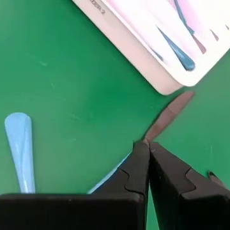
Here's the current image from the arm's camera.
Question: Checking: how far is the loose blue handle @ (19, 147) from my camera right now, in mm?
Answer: Roughly 185 mm from the viewpoint.

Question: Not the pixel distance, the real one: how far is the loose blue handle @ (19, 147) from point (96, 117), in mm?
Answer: The distance is about 79 mm.

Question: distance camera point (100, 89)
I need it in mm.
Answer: Around 243 mm.

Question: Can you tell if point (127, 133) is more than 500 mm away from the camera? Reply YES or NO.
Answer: NO

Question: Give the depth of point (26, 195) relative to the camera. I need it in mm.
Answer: It's roughly 36 mm from the lens.

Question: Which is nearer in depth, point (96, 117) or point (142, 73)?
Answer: Looks like point (96, 117).

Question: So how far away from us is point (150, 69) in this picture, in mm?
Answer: Roughly 250 mm from the viewpoint.

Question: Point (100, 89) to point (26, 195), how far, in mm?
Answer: roughly 211 mm

